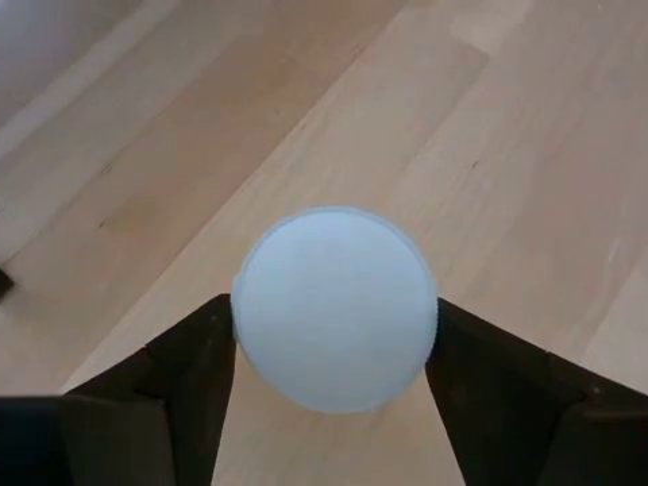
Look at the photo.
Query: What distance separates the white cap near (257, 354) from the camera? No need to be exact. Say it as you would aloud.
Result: ninety-one millimetres
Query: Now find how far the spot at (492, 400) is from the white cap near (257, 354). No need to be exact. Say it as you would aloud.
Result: forty-five millimetres
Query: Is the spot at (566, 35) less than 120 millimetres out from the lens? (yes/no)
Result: no
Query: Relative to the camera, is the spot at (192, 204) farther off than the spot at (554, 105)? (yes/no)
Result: no
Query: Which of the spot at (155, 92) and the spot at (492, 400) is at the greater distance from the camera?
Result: the spot at (155, 92)
